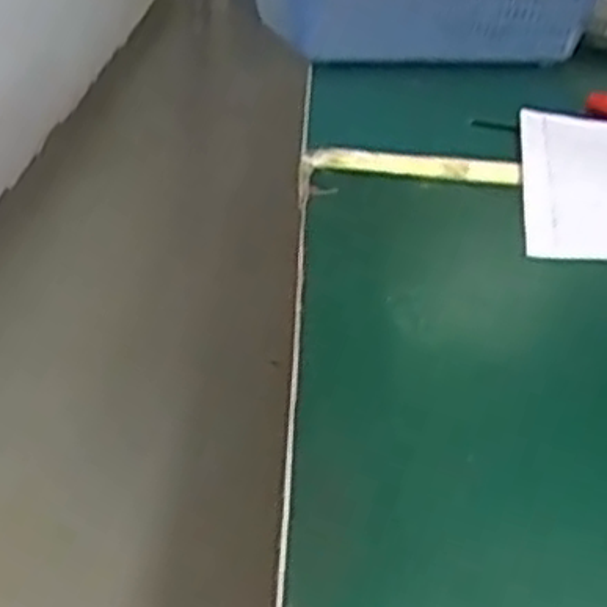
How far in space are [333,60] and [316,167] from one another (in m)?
0.331

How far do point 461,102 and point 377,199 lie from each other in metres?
0.374

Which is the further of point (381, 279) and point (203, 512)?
point (203, 512)

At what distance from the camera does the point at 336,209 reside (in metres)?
0.574

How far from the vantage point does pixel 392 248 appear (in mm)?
583

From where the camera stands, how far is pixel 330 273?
615mm

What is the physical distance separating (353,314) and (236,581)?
1.591 m

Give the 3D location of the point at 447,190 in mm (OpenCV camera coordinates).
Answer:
(84, -66, 595)

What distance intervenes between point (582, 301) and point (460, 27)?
43.9 cm

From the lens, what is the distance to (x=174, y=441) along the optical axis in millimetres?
2325

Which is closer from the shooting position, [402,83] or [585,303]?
[585,303]

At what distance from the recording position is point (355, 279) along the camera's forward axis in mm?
609

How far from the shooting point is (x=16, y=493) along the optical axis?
6.854 feet

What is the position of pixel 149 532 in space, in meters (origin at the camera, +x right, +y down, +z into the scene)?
(-0.339, 0.505, 2.233)

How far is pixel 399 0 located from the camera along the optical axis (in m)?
0.851

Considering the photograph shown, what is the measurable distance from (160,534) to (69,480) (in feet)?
0.749

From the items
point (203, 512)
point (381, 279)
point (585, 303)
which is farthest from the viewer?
point (203, 512)

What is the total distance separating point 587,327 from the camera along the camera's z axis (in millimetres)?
556

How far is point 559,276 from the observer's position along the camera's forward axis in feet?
1.735

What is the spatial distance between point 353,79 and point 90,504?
4.843 feet

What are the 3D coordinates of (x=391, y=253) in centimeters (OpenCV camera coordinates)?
(5.1, -2.9, 58.5)

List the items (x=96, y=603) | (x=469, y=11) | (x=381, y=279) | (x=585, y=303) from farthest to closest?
(x=96, y=603)
(x=469, y=11)
(x=381, y=279)
(x=585, y=303)

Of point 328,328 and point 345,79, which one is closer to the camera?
point 328,328
